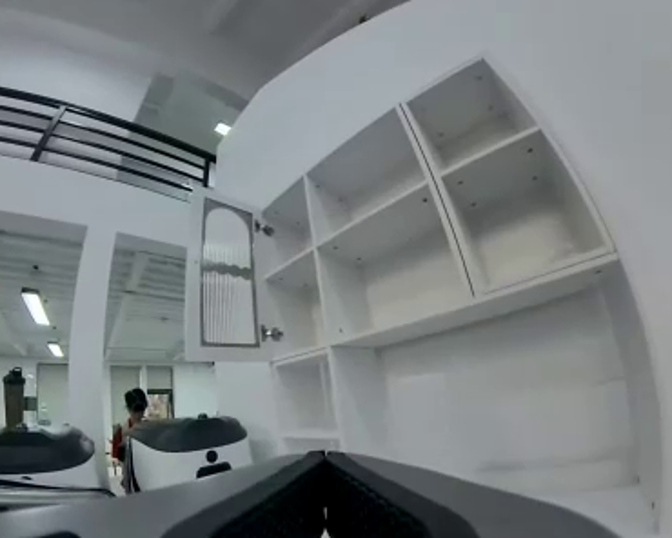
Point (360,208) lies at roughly 116 centimetres from the camera.
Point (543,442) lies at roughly 53 centimetres from the camera.
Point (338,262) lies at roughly 97 centimetres from the camera.
